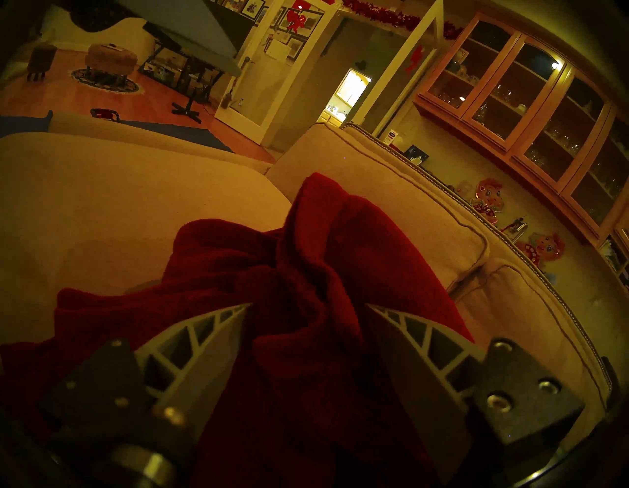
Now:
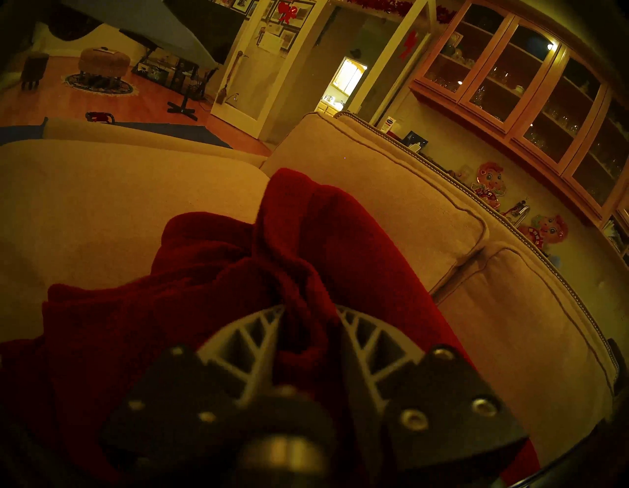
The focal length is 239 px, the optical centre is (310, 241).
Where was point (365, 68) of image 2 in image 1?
[369, 80]
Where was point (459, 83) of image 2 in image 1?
[462, 99]
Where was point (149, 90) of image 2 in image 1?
[155, 90]
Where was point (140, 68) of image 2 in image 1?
[146, 67]
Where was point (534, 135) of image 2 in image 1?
[534, 154]
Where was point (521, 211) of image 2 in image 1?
[519, 228]
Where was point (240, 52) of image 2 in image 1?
[247, 58]
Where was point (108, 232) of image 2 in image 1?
[115, 233]
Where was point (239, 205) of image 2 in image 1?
[247, 212]
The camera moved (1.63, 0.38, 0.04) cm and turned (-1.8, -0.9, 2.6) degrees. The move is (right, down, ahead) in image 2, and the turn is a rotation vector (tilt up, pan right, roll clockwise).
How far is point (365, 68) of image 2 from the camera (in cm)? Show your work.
Match in image 1: (369, 80)
Lens distortion: too large to triangulate
Estimated depth ≈ 296.8 cm
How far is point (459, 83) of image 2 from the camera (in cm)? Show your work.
Match in image 1: (462, 99)
Lens distortion: too large to triangulate
Estimated depth ≈ 152.3 cm
